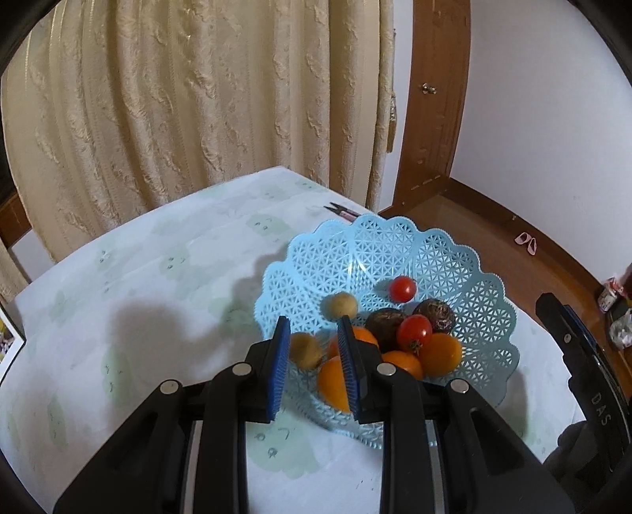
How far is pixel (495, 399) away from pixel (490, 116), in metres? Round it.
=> Approximately 2.26 metres.
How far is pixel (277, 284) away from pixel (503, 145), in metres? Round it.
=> Approximately 2.25 metres.
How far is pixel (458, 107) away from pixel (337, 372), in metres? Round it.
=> Approximately 2.20 metres.
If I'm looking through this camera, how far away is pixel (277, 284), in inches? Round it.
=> It's about 8 inches away.
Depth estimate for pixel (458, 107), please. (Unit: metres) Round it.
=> I'd say 1.44 metres.
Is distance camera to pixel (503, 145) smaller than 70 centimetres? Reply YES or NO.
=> NO
